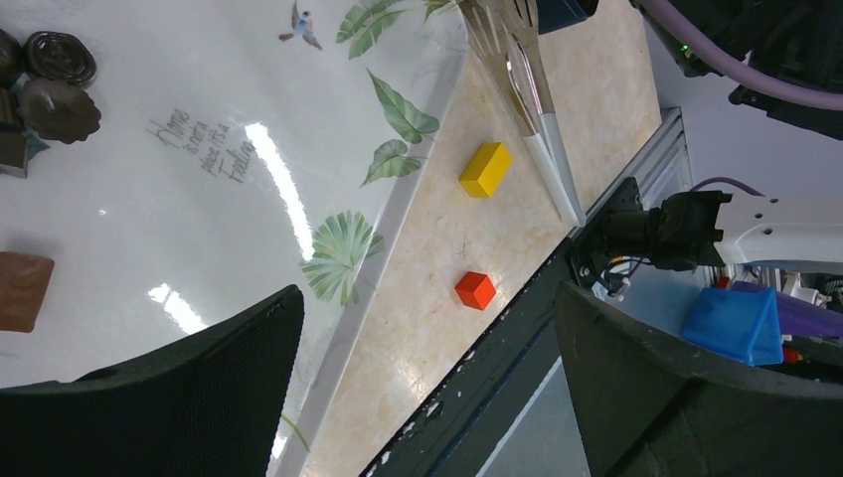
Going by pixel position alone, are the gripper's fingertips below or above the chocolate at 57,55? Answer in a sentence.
The gripper's fingertips appear below the chocolate at 57,55 in the image.

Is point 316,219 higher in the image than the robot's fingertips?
Yes.

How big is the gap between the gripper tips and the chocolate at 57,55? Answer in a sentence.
From the fingertips, the distance to the chocolate at 57,55 comes to 8.3 in.

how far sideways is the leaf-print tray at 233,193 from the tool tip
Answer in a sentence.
The left-right offset of the leaf-print tray at 233,193 with respect to the end effector is 4.9 in left.

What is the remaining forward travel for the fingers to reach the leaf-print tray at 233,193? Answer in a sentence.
The leaf-print tray at 233,193 lies ahead of the gripper tips, along the gripper axis, by 4.5 in.

